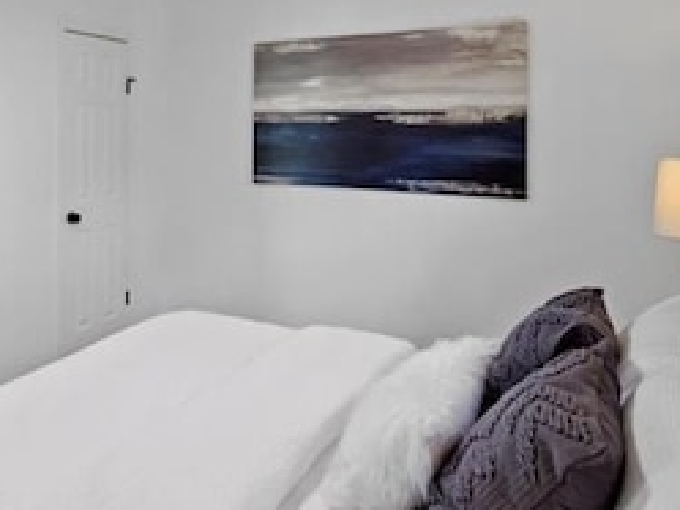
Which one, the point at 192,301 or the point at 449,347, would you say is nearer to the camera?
the point at 449,347

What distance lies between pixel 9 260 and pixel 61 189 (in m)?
0.55

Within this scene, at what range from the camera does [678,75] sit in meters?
3.50

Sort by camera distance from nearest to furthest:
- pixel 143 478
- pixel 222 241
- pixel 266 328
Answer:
pixel 143 478, pixel 266 328, pixel 222 241

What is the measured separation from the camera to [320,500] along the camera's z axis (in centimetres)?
164

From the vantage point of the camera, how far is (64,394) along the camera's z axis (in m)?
1.88

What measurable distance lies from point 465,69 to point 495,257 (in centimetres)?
97

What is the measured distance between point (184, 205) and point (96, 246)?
2.21ft

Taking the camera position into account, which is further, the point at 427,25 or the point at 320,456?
the point at 427,25

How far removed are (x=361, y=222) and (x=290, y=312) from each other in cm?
71

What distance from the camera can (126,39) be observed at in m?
3.97

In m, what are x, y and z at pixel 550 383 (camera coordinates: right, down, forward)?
(0.35, 0.22, 1.49)

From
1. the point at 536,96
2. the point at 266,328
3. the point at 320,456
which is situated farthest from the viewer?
the point at 536,96

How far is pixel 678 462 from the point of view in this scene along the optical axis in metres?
1.27

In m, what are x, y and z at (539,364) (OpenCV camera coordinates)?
(0.41, 0.22, 1.79)

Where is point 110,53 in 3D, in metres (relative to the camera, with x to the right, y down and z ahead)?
(-1.40, -1.24, 3.89)

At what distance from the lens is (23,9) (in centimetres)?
314

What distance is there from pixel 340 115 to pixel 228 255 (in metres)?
1.14

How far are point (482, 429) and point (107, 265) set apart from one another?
124 inches

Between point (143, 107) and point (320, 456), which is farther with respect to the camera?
point (143, 107)

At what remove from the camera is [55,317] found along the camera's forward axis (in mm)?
3701

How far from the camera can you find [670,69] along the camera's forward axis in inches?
138

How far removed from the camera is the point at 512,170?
12.3ft
